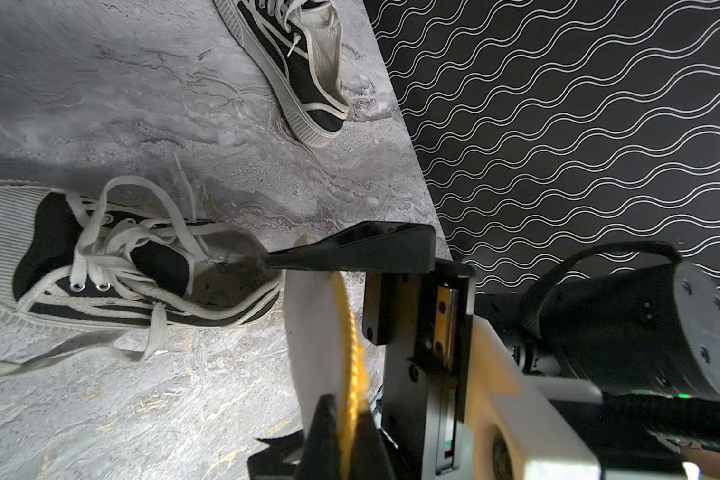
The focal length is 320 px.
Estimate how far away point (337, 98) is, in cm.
41.3
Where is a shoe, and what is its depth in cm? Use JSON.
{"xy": [285, 27], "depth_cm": 34.8}
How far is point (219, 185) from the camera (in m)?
0.355
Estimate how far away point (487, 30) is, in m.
0.577
